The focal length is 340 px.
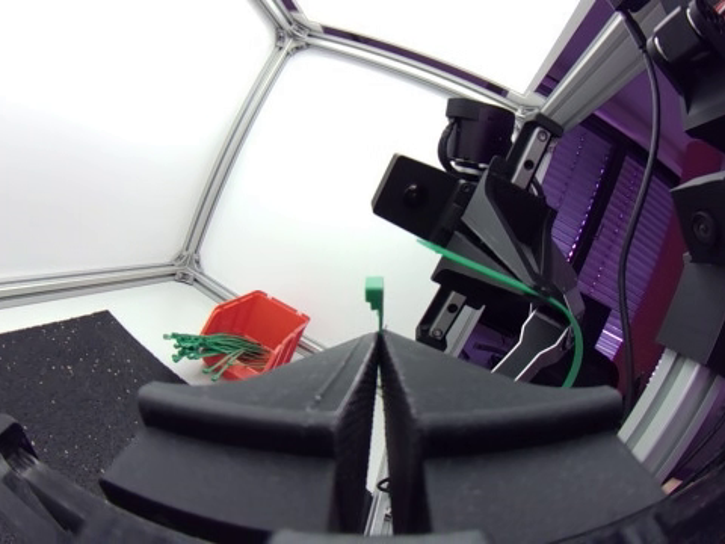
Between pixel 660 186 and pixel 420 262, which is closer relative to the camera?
pixel 420 262

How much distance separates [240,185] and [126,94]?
42.7 cm

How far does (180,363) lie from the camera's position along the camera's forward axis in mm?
559

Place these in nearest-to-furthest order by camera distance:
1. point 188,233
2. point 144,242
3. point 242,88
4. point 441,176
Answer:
1. point 441,176
2. point 144,242
3. point 242,88
4. point 188,233

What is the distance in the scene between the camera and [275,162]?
846 millimetres

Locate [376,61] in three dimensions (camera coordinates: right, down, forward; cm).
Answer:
(3.1, -52.9, 74.5)

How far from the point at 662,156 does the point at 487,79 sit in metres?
2.358

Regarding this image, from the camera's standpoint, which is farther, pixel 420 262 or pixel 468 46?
pixel 420 262

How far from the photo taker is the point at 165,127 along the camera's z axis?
623 mm

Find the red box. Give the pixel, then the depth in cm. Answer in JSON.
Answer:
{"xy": [260, 324], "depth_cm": 75.5}

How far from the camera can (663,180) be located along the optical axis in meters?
1.887

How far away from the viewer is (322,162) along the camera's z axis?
0.822 metres

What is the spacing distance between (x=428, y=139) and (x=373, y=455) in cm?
70.0

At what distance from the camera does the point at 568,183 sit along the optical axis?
2.217 m

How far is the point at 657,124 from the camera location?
15.7cm

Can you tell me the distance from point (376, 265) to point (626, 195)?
244.3cm

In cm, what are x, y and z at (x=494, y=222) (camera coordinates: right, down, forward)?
(6.0, -2.2, 14.7)

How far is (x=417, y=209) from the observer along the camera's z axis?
8.42 inches
